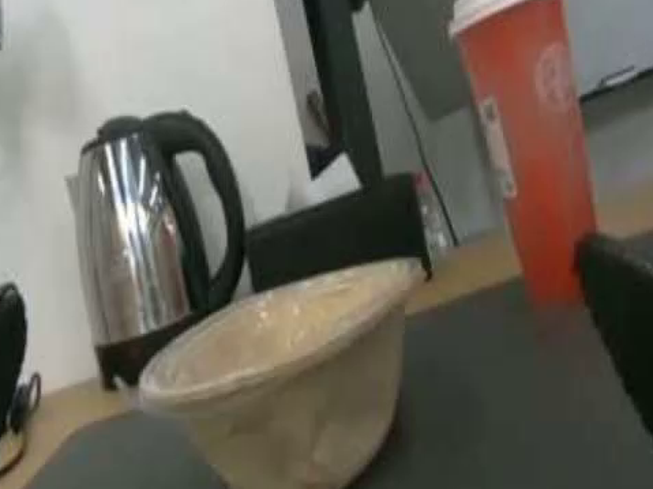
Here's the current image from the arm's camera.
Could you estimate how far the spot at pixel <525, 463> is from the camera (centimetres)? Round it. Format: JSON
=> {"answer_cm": 32}
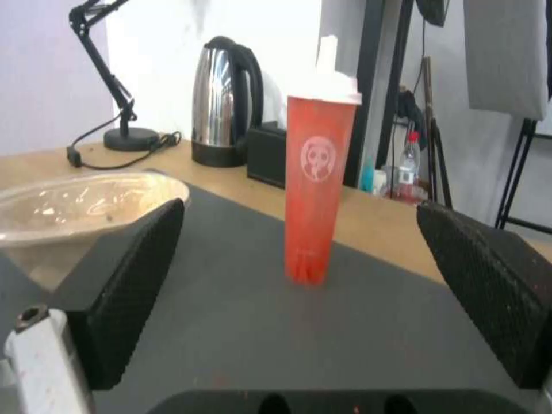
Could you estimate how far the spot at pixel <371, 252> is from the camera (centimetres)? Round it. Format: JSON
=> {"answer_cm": 45}
